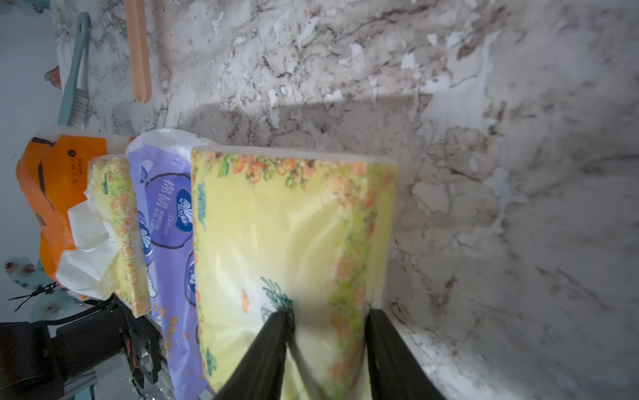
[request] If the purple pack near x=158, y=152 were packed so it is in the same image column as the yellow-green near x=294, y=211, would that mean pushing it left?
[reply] no
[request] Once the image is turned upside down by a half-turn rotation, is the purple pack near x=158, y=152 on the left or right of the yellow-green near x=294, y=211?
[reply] right
